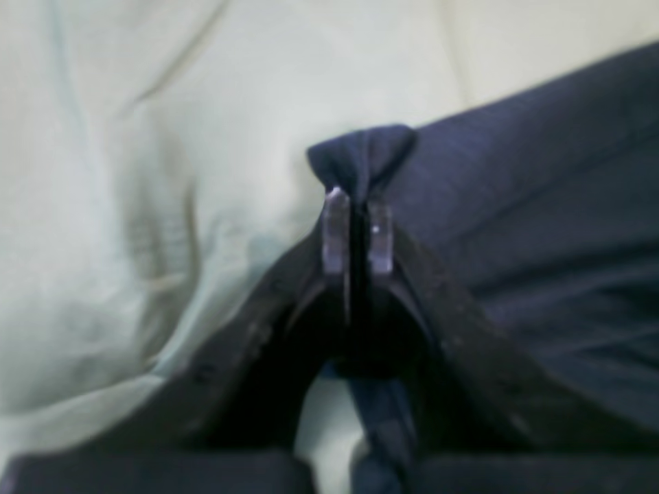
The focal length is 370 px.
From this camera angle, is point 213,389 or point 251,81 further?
point 251,81

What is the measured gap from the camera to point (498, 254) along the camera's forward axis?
0.147 metres

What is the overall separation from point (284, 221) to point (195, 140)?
5.6 centimetres

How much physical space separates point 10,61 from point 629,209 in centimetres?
28.7

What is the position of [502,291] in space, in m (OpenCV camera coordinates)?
(0.071, 0.018, 0.147)

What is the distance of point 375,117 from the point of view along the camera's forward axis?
0.580ft

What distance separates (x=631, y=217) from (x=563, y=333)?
60 mm

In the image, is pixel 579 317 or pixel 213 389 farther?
pixel 579 317

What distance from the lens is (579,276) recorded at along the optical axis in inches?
5.88

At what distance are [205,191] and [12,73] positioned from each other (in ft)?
0.349

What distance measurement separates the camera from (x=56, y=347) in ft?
0.548

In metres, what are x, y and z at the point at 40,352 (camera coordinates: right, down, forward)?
(-0.123, 0.045, 0.168)

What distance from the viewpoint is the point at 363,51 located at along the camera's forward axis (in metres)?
0.180

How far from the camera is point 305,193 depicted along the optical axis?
0.171m

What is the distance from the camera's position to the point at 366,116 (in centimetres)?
17.7

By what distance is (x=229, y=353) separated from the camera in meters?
0.068

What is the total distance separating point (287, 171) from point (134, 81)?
0.270ft

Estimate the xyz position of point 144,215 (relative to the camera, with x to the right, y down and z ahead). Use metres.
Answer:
(-0.081, -0.014, 0.173)

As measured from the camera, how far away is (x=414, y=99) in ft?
0.583

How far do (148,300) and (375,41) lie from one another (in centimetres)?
15.9
